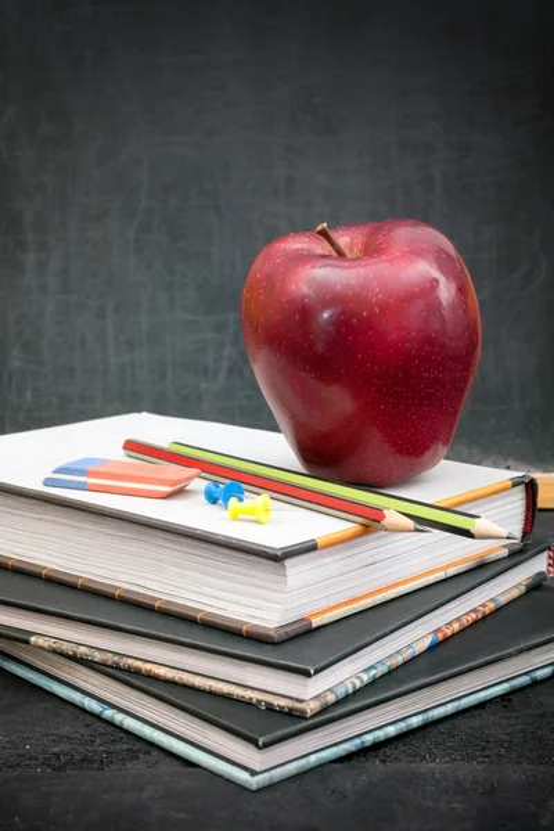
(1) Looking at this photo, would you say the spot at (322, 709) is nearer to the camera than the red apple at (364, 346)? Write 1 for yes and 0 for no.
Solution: 1
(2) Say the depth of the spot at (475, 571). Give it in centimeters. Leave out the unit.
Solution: 50.0
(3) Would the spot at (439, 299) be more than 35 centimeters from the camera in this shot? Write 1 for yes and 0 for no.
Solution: 1
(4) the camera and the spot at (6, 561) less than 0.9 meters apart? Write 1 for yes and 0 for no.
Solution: 1
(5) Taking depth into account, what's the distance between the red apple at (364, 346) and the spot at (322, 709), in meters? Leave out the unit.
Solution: 0.119
